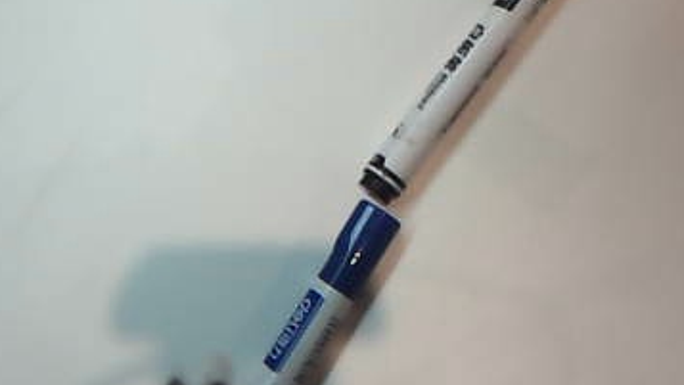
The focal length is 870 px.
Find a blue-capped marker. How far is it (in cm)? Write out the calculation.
Pixel: (290, 366)
Edges: (292, 312), (334, 338)
Span in pixels = √((334 - 292)² + (338 - 312)²) = 49 px
True span ≈ 1.7 cm
Depth = focal length · true span / span in pixels = 870 · 1.7 / 49 = 30.2 cm
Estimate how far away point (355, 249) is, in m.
0.294
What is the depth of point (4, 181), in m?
0.332
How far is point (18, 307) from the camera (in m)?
0.317
